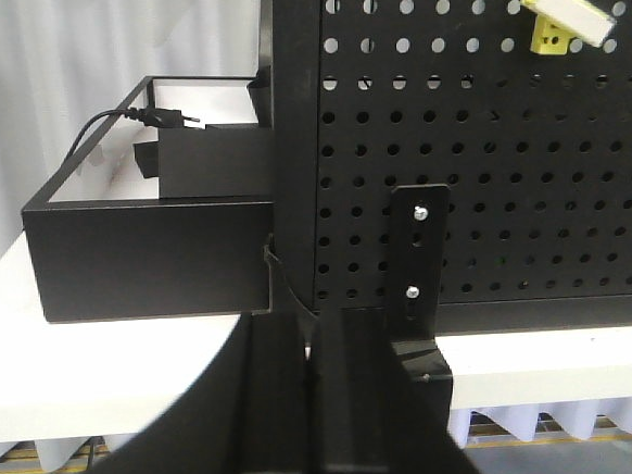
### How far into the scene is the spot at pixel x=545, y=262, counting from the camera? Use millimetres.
294

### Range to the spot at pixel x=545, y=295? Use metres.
0.304

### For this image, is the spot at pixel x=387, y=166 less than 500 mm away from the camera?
Yep.

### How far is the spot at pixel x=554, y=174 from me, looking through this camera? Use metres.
0.270

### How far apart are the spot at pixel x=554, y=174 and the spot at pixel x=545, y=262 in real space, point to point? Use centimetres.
5.1

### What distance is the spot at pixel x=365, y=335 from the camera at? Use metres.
0.102

